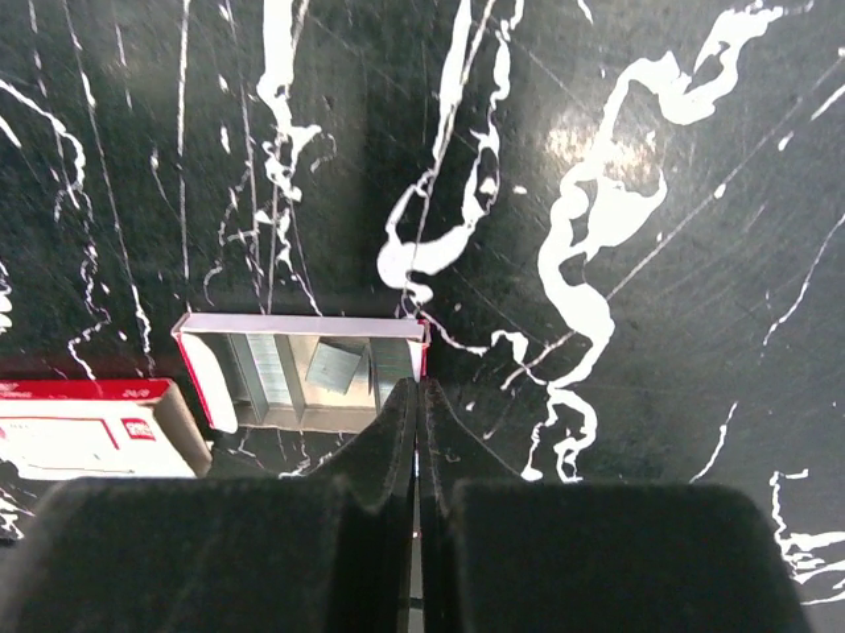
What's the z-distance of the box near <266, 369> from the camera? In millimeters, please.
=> 155 millimeters.
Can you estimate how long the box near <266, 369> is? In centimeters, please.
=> 6.9 centimeters.
